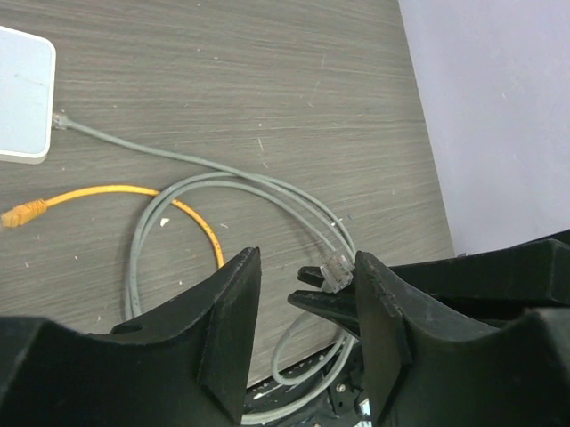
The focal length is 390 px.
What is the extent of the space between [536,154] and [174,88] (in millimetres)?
553

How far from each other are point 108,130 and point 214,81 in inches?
5.32

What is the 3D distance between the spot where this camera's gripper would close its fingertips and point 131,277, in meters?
0.262

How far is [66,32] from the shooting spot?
366 millimetres

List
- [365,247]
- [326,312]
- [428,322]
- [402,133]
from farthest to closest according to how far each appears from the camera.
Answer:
[402,133], [365,247], [326,312], [428,322]

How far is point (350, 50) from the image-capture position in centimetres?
60.3

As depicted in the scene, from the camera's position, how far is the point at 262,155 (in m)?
0.473

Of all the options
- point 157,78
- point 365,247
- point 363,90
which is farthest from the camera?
point 363,90

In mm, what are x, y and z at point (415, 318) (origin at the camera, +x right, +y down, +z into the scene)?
(27, 22, 79)

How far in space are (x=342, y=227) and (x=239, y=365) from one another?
0.442m

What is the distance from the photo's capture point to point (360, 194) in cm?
56.6

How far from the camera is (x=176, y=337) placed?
0.066 meters

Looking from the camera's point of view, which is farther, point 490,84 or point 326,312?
point 490,84

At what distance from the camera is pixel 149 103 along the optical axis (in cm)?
40.1

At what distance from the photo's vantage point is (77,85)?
365 mm

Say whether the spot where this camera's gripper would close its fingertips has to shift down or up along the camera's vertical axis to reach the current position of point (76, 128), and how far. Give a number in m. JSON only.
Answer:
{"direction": "up", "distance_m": 0.095}

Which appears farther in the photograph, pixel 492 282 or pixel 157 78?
pixel 157 78

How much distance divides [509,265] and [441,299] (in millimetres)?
30

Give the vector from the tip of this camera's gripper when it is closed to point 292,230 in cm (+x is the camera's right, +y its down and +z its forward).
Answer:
(0.2, 0.3, 33.3)

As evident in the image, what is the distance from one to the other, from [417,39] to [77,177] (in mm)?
646

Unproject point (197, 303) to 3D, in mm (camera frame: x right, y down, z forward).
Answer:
(-20, 21, 92)

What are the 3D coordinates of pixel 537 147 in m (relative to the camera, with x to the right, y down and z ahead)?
(0.407, -0.107, 0.588)

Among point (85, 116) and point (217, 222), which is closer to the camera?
point (85, 116)

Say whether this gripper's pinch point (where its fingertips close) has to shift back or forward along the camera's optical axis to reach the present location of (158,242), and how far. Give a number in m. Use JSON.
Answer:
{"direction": "forward", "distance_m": 0.236}

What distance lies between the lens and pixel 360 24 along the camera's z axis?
0.627 meters

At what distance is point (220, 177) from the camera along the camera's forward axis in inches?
17.17

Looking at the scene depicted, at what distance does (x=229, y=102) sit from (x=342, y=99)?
19.6cm
